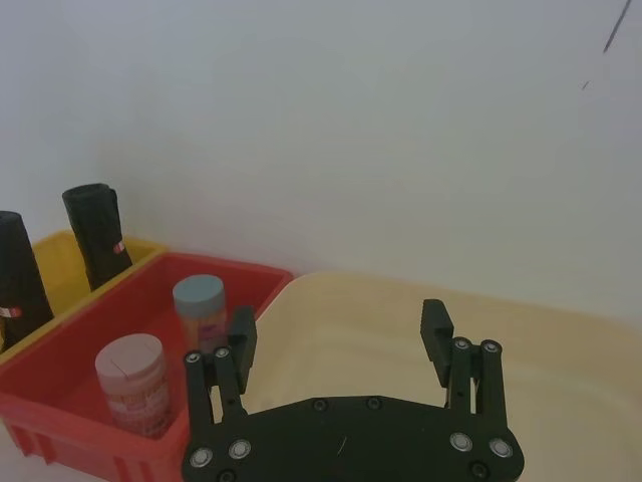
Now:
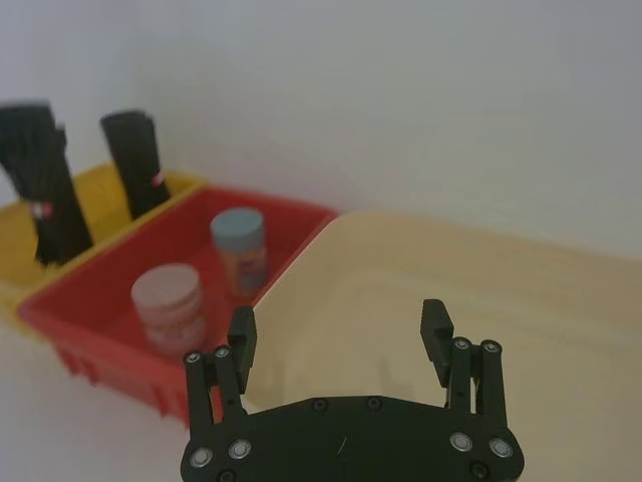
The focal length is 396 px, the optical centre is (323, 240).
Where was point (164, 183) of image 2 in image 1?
[125, 250]
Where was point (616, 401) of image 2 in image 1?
[552, 436]
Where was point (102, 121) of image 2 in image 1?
[64, 195]
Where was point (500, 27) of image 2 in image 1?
[424, 116]
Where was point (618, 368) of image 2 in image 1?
[552, 405]
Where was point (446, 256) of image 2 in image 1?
[396, 311]
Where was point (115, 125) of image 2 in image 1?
[77, 198]
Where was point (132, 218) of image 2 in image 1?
[92, 288]
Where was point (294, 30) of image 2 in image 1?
[250, 114]
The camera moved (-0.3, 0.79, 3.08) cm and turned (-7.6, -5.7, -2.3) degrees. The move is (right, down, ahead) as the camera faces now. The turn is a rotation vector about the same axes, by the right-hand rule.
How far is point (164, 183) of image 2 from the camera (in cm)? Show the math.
Match in image 1: (125, 250)
Lens distortion: small
With the camera's turn undone = (125, 250) rotated by (7.6, 5.7, 2.3) degrees = (172, 191)
Shift in x = 172 - 164 = 8 px, too small to triangulate
Estimated depth ≈ 44.8 cm
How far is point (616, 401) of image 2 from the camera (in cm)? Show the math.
Match in image 1: (552, 436)
Lens distortion: small
With the camera's turn undone = (552, 436) rotated by (7.6, 5.7, 2.3) degrees = (585, 394)
Shift in x = 585 - 616 = -31 px
Pixels from centre = 585 - 323 = 262 px
Depth = (focal length · move right - pixels from centre · move ahead) / shift = (396 · (-0.3) - 262 · 3.08) / (-31) = (-118.8 - 806.96) / (-31) = -925.76 / (-31) = 29.9 cm
